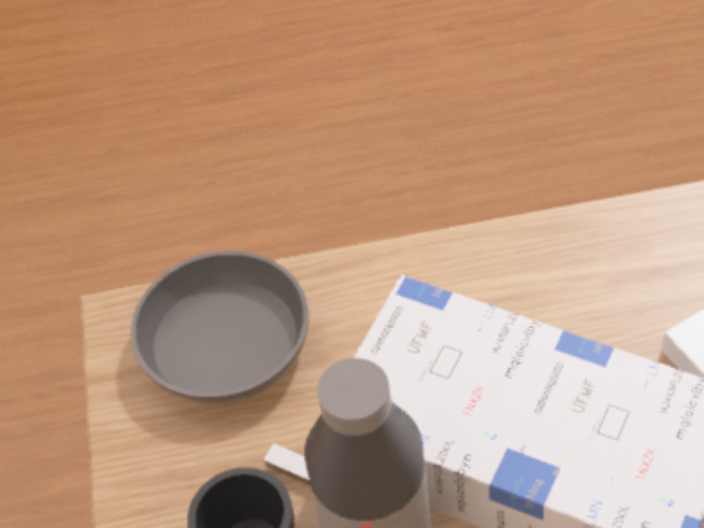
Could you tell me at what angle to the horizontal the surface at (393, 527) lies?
approx. 90°
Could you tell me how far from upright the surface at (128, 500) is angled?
approx. 90°
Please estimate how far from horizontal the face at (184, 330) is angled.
approx. 0°
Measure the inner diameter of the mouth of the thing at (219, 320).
approx. 9.6 cm
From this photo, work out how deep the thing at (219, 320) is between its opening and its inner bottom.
approx. 1.8 cm
